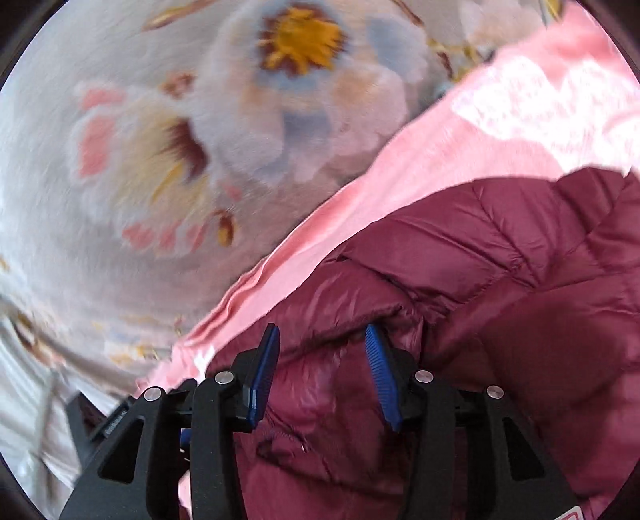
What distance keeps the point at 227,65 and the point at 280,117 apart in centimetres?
6.4

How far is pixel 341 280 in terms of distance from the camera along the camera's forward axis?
13.3cm

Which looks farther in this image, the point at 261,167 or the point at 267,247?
the point at 267,247

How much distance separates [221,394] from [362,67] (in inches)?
9.37

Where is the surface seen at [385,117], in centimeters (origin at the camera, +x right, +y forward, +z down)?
(6.1, 20.3, -14.6)

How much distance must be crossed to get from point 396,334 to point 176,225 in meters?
0.22

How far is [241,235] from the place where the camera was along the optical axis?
260 mm

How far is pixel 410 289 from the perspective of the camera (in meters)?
0.11

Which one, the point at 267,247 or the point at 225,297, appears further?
the point at 225,297

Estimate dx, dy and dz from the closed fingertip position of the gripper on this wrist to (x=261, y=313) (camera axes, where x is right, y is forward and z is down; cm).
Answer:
(-7.1, 15.4, 1.7)

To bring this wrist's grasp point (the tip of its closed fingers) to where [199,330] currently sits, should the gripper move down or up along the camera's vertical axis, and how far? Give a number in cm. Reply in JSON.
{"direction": "down", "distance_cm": 7.4}

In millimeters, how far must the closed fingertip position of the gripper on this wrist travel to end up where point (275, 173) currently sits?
155

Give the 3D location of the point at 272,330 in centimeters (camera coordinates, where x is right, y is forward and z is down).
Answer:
(-2.3, 11.2, 2.9)

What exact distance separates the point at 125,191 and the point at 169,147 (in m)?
0.07

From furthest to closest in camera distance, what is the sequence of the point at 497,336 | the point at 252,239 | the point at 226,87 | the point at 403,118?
the point at 252,239 > the point at 403,118 > the point at 226,87 > the point at 497,336

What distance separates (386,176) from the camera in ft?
0.70

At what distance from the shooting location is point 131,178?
159 mm

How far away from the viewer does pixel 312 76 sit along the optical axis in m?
0.15

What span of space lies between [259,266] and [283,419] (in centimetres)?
19.8

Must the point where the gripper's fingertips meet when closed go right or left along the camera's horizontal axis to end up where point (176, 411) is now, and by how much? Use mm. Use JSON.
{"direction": "left", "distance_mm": 51}

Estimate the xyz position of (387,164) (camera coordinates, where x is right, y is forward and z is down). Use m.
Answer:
(0.063, 0.219, -0.100)

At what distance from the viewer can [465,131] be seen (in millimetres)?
155

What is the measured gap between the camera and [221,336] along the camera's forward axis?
37.6 cm

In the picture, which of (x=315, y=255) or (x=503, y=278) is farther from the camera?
(x=315, y=255)

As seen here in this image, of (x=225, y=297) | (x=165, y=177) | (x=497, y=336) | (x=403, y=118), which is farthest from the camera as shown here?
(x=225, y=297)

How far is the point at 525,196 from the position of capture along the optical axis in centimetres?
9.6

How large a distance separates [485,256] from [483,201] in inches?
1.32
